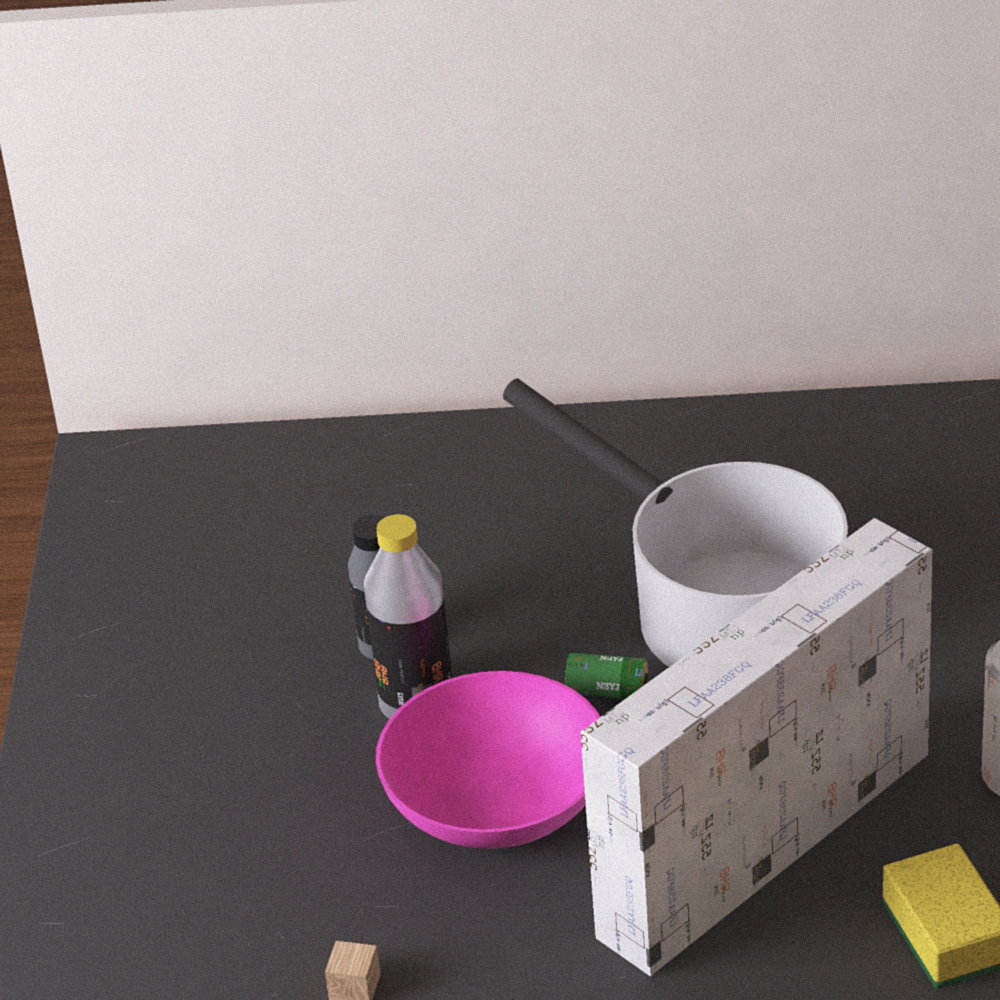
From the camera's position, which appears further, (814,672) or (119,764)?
(119,764)

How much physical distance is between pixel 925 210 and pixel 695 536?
376mm

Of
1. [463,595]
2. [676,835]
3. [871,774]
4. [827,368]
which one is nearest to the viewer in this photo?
[676,835]

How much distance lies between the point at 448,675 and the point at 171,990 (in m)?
0.352

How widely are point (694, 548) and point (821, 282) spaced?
31.7 cm

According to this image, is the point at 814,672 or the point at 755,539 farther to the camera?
the point at 755,539

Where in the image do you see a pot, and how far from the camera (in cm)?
(704, 531), 256.2 cm

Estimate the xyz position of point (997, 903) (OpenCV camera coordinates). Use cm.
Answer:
(35.4, 28.7, 220.5)

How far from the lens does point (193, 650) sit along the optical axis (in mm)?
2538

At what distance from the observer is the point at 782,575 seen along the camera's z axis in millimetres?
2553

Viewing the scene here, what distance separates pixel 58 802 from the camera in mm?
2409

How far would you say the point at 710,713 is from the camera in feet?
6.999

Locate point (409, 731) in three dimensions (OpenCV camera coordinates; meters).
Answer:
(-0.070, 0.178, 2.392)

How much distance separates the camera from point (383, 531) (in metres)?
2.359

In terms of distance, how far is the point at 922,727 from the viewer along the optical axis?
92.78 inches

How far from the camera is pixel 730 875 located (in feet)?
7.366

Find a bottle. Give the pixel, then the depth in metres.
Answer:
[405,616], 2.379 metres

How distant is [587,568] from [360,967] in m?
0.495

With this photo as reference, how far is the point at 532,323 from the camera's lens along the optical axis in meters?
2.772
